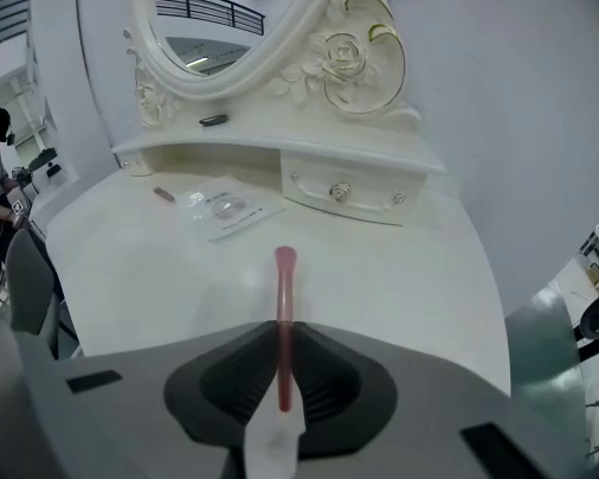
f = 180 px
Taking depth into account, point (252, 131) and the thin pink stick at (284, 302) are 228mm apart.
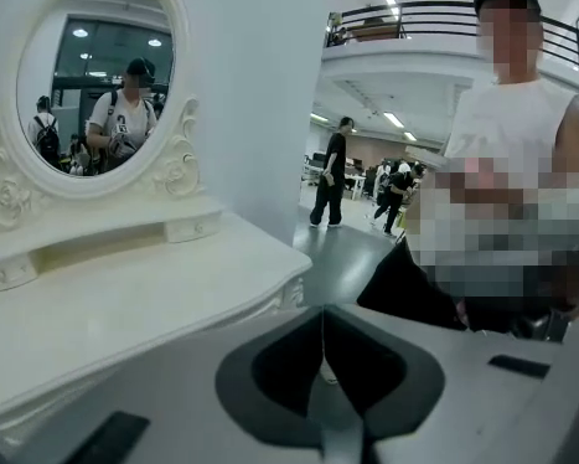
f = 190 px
Taking depth into account, point (321, 299) and point (337, 73) are 3355mm apart.
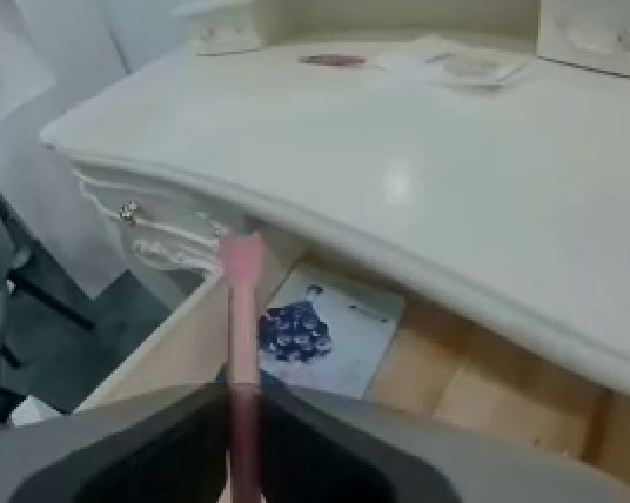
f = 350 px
Taking depth into account, the slim pink stick at (243, 297) and the desk at (563, 203) are 182mm apart.
